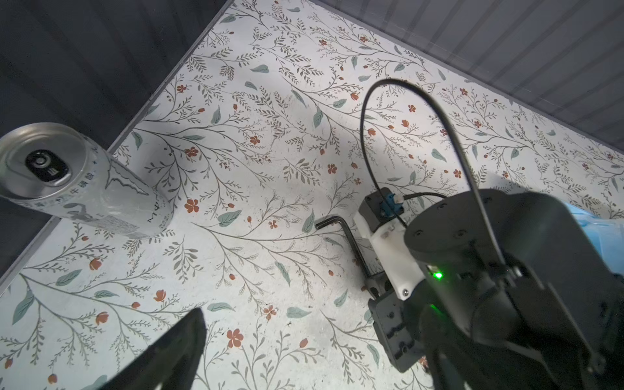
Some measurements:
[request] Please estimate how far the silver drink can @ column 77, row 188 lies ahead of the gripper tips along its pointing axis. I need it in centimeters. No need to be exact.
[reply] 8
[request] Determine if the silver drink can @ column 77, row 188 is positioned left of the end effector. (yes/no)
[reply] Yes
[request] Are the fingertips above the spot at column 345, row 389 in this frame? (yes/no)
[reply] Yes
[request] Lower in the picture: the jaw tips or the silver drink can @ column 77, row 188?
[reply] The jaw tips
